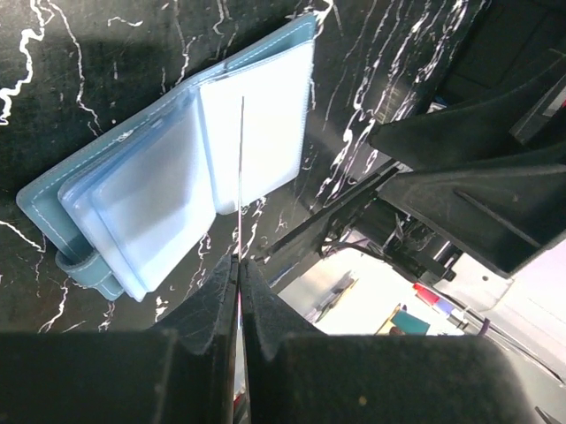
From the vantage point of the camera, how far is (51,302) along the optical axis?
17.6 centimetres

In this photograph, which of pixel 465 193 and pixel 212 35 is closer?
pixel 212 35

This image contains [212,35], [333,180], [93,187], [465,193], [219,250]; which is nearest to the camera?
[93,187]

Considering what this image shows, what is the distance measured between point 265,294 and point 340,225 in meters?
0.437

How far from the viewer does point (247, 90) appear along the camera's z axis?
181 mm

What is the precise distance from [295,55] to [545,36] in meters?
0.387

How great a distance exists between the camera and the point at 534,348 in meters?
0.456

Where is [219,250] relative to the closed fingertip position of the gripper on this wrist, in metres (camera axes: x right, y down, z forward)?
(-0.032, 0.011, 0.147)

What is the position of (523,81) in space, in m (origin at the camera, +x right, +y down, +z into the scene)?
(0.147, -0.080, 0.251)

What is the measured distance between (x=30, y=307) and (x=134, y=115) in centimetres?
10.5

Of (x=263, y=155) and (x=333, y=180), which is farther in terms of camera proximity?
(x=333, y=180)

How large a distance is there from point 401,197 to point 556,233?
74mm

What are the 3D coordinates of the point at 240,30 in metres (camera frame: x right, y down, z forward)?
(-0.019, -0.081, 0.169)

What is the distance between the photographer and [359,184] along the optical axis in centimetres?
51.0

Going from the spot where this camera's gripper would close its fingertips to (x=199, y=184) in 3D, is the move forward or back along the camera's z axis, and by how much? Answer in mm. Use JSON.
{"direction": "forward", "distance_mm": 54}

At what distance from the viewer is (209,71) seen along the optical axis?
163 millimetres

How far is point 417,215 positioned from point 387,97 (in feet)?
0.679

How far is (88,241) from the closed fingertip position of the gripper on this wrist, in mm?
62

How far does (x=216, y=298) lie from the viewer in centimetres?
9.6

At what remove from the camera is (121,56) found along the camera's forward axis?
0.426 feet

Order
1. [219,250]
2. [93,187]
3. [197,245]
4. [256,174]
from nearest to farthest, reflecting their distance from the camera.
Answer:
[93,187] → [256,174] → [197,245] → [219,250]

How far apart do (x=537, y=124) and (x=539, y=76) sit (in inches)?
1.13

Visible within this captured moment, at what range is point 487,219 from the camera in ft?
0.696

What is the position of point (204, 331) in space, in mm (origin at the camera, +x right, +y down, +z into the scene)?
(-15, 23, 73)

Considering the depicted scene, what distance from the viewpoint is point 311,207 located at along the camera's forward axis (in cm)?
41.2

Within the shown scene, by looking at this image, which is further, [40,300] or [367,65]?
[367,65]

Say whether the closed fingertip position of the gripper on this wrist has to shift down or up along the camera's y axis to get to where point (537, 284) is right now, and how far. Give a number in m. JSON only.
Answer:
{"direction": "down", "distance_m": 0.066}
